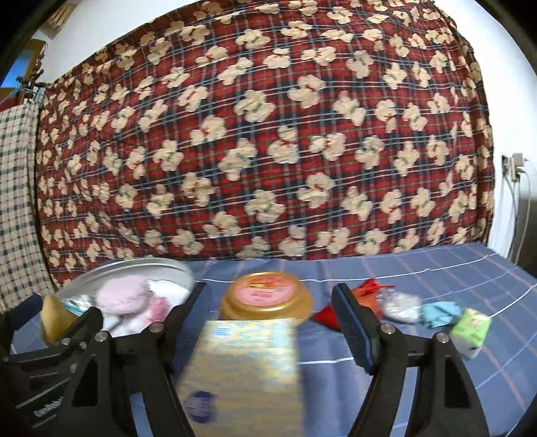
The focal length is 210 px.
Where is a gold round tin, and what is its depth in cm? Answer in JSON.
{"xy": [263, 294], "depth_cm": 24.2}
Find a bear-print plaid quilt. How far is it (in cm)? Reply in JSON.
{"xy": [297, 129], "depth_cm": 36.8}
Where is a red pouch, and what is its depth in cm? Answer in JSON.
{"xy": [364, 293], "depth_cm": 26.1}
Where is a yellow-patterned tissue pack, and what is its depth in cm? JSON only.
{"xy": [239, 384], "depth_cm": 11.6}
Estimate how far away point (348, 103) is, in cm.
35.0
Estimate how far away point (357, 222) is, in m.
0.435
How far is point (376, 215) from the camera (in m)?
0.428
